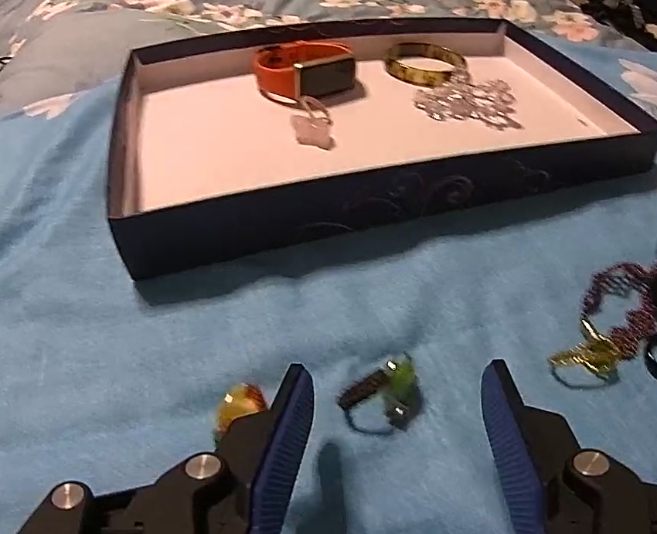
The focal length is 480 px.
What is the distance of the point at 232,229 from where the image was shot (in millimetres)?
178

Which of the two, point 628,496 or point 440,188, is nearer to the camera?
point 628,496

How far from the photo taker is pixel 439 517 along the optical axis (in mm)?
119

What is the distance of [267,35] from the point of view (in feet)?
0.991

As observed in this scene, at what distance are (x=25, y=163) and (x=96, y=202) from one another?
0.077 meters

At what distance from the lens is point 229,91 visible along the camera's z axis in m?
0.290

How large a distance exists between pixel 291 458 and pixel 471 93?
27.3 centimetres

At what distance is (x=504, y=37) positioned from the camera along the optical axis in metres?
0.347

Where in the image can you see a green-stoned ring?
(384, 392)

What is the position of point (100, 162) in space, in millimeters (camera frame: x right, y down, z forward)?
(-126, -55, 233)

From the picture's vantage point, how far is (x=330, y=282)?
181 millimetres

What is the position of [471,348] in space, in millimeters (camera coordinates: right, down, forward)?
(50, 29, 160)

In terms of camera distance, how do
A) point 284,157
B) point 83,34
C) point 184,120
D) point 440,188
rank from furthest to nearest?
point 83,34, point 184,120, point 284,157, point 440,188

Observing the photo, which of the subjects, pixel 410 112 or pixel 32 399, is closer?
pixel 32 399

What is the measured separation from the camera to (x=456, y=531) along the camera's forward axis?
11.6cm

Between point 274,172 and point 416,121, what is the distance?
9.4 centimetres

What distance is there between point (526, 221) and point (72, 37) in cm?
55.6

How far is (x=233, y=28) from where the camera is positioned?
57.7cm
